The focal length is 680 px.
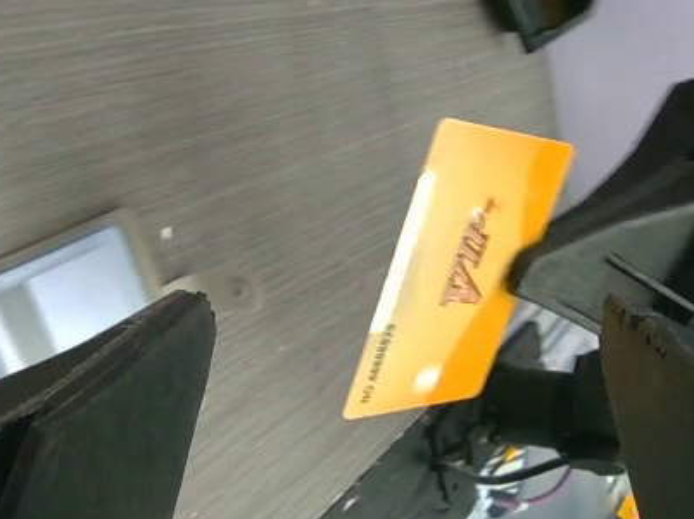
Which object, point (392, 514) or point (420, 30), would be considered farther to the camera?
point (420, 30)

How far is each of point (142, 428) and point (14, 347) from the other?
0.170 metres

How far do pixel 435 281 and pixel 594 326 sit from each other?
68 mm

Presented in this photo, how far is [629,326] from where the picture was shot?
12.6cm

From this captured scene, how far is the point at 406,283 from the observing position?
17.3 centimetres

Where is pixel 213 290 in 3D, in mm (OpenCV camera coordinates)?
(-65, 15, 343)

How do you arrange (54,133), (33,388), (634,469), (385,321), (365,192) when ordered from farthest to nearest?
(365,192) → (54,133) → (385,321) → (634,469) → (33,388)

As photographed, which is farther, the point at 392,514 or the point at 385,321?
the point at 392,514

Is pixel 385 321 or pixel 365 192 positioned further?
pixel 365 192

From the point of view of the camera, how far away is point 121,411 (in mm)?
107

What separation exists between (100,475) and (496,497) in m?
0.533

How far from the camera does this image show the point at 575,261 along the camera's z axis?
19.9cm

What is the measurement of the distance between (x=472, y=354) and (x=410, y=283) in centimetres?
4.1

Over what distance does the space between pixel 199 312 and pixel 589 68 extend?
2.189 feet

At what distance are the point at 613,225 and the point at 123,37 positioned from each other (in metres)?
0.225

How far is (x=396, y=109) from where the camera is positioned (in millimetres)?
468

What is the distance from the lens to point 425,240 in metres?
0.169

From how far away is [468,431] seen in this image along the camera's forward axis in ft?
1.720

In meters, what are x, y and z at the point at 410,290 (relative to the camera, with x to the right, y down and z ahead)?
(0.016, 0.008, 0.174)

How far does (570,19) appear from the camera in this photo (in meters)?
0.572

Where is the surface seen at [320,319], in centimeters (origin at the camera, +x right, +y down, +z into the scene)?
(-1.5, 3.5, 40.6)

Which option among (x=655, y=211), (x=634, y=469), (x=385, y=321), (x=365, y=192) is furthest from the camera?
(x=365, y=192)

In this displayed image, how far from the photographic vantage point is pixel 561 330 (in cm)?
69.1
